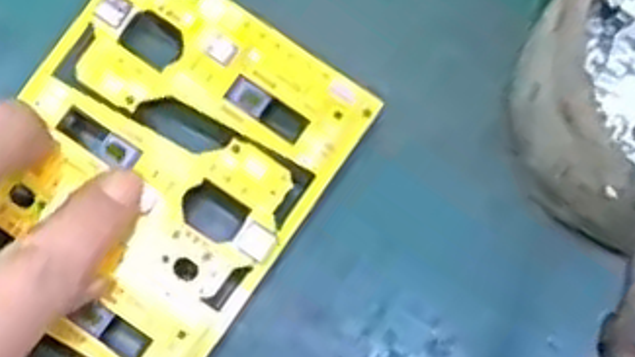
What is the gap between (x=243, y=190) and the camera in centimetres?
31.1

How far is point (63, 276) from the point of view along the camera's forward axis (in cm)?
27.0

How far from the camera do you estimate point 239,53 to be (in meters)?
0.318

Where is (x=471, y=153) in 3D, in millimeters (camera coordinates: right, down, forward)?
(42, -7, 334)

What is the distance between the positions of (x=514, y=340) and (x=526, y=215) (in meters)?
0.034

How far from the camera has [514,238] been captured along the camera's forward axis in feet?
1.087

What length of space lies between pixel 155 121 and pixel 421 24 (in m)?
0.081

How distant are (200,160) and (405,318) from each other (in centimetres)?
7.0

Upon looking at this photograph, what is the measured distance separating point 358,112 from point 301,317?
57 millimetres

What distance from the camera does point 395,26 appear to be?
34.1 centimetres

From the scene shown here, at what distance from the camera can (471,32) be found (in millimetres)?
341

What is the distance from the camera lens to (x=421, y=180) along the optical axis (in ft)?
1.090

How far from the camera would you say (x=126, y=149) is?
0.312 metres

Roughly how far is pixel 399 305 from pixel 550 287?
0.040 m

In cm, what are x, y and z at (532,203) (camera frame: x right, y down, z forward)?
(5.8, 0.7, 33.2)

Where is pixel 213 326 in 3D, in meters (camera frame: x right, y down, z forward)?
(-0.026, 0.038, 0.303)

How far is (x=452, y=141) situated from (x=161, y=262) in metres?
0.088

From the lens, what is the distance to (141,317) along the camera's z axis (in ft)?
0.992
